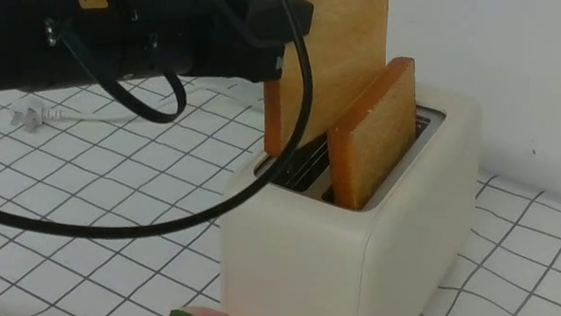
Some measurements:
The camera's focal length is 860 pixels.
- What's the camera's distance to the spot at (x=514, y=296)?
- 73.1 centimeters.
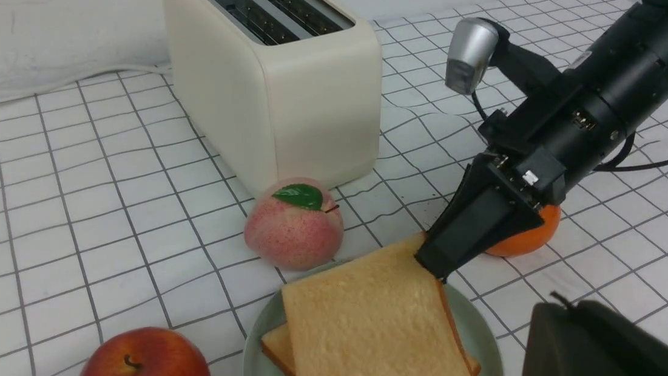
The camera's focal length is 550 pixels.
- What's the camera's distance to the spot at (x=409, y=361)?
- 36.6 centimeters.
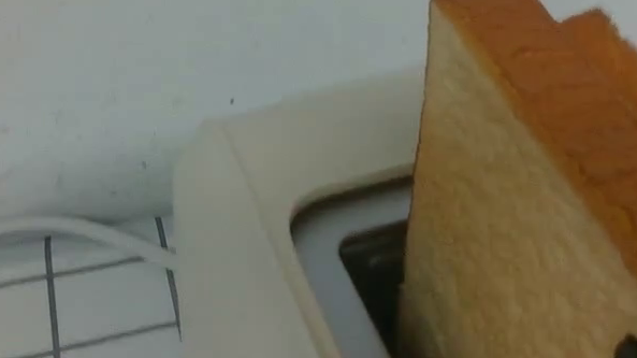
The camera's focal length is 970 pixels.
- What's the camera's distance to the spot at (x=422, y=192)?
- 18.1 centimeters.
